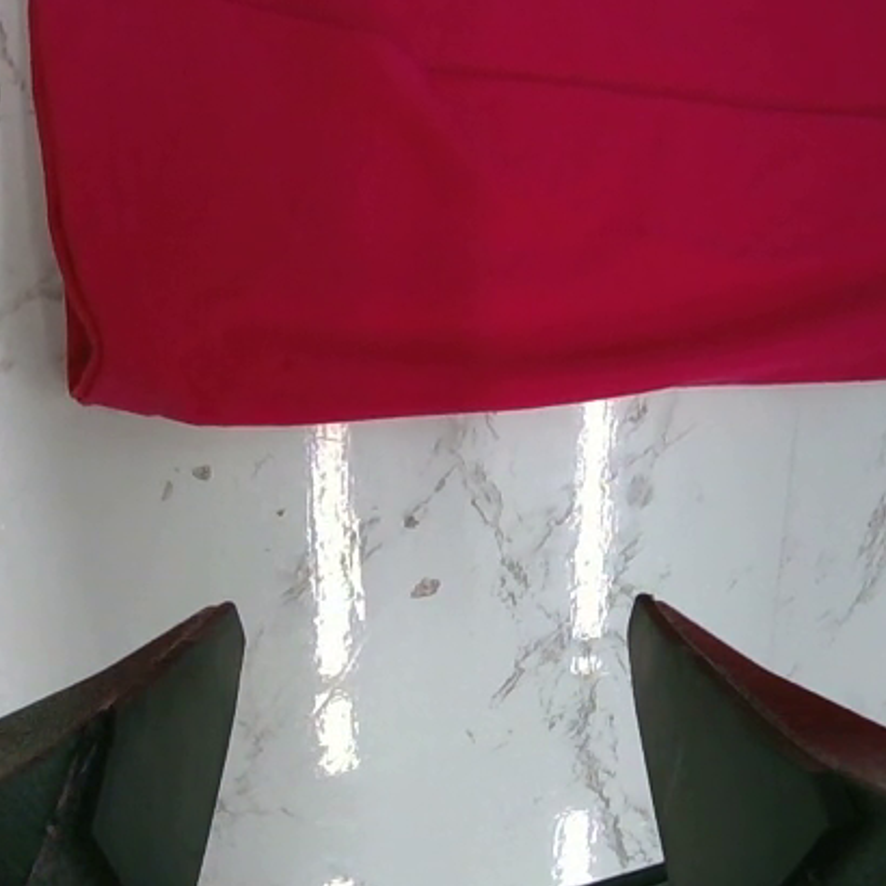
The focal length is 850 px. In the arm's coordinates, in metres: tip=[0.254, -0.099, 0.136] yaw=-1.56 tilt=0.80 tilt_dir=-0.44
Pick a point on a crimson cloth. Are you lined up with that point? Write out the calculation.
Crimson cloth: pixel (344, 206)
Going straight down, the gripper lands at: (265, 508)
Offset right in the image ≈ 0.025 m
Offset up in the image ≈ 0.091 m
Image right, in the arm's axes = (cos(yaw), sin(yaw)) = (cos(-1.56), sin(-1.56)) = (0.011, -1.000)
Image up, in the arm's axes = (-sin(yaw), cos(yaw)) = (1.000, 0.011)
Move = offset right × image right + offset up × image up = 0.025 × (0.011, -1.000) + 0.091 × (1.000, 0.011) = (0.091, -0.024) m
Goal = tip + move = (0.254, -0.099) + (0.091, -0.024) = (0.345, -0.123) m
Length of the move = √(0.091² + (-0.024)²) = 0.094 m
Lined up (within 0.02 m)? 0.094 ≥ 0.02, so no
